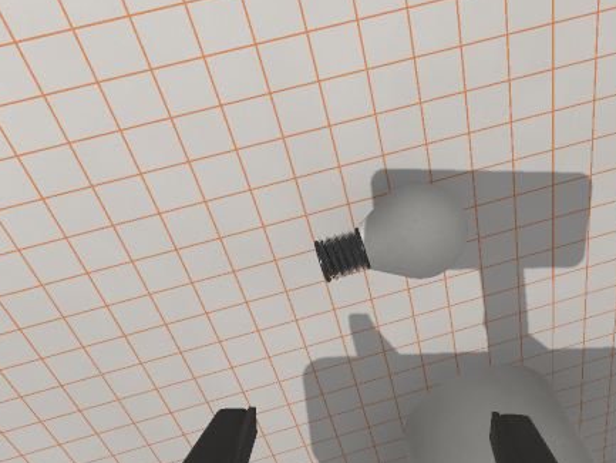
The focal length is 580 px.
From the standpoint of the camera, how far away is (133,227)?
0.181 metres

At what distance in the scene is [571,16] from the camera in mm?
157

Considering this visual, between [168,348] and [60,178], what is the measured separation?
71 millimetres

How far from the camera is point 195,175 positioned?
0.174m

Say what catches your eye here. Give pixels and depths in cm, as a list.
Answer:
- bulb (401,235): 16.2 cm

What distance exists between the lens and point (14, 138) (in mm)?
162

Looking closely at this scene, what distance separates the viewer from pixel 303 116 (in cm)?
16.7

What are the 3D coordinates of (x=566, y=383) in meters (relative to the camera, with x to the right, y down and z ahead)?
(0.116, 0.068, 0.249)

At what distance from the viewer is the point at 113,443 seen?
0.763 ft

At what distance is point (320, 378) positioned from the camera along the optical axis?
227 millimetres

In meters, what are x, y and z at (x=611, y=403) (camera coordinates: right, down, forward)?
(0.143, 0.082, 0.261)

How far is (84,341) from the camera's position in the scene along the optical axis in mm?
203
